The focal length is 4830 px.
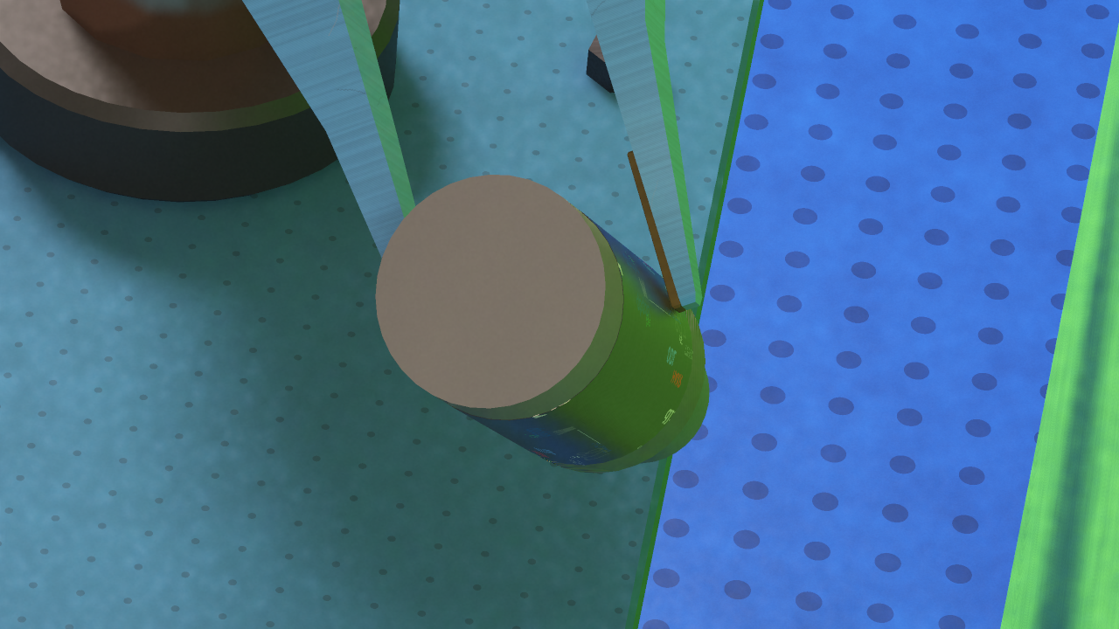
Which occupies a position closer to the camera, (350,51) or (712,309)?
(350,51)

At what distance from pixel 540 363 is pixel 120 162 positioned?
0.529 meters

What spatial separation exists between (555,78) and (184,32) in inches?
5.08

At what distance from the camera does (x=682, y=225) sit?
97.5cm

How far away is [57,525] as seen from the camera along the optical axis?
4.385ft

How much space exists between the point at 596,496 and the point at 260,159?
15.5 centimetres

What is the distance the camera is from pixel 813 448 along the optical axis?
7.637ft

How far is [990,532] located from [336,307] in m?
0.931

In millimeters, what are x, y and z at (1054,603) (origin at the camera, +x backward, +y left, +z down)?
(-1721, -176, 103)

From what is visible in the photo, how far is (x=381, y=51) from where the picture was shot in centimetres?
144.8

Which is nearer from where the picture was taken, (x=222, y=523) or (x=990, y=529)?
(x=222, y=523)

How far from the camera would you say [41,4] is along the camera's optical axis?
1.446 m

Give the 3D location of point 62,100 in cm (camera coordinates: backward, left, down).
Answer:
(-141.9, 14.6, -6.3)

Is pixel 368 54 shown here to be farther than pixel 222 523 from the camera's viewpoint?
No

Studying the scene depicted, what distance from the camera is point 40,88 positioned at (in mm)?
1422

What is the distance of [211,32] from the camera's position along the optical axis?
1426mm

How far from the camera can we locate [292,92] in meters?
1.425
